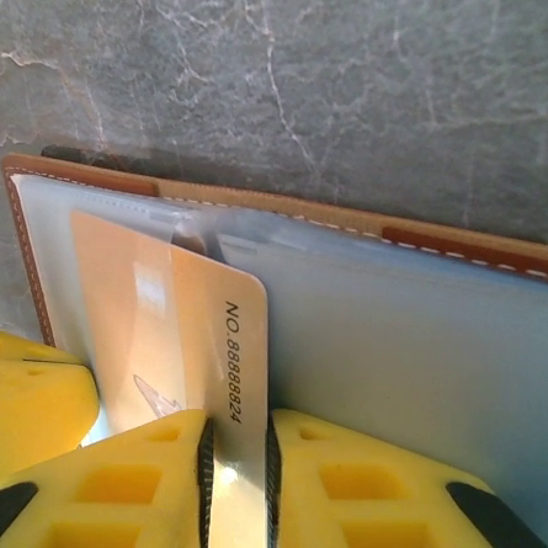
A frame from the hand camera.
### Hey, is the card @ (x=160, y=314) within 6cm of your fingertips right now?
Yes

